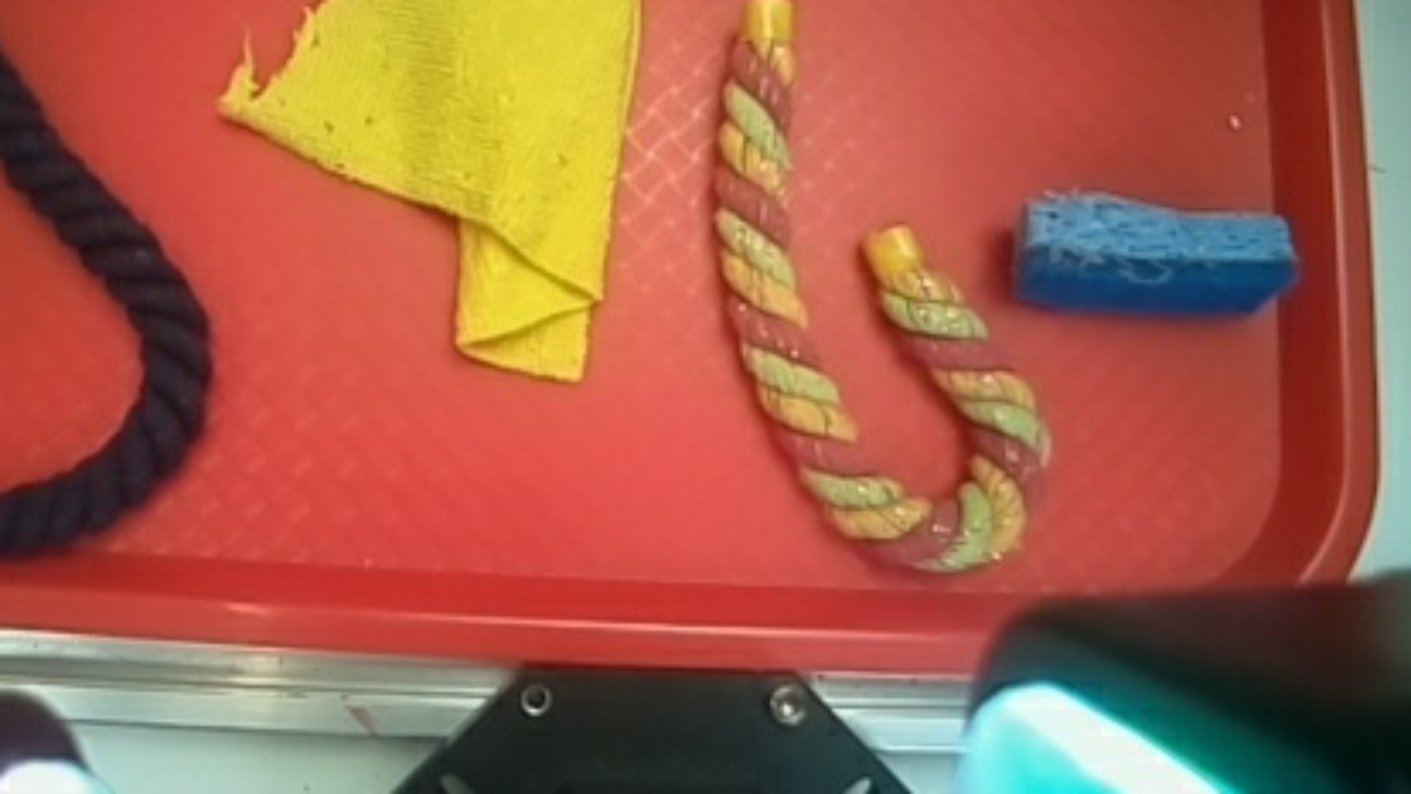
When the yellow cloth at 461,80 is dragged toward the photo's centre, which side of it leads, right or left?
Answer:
Right
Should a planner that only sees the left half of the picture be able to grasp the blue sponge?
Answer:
No
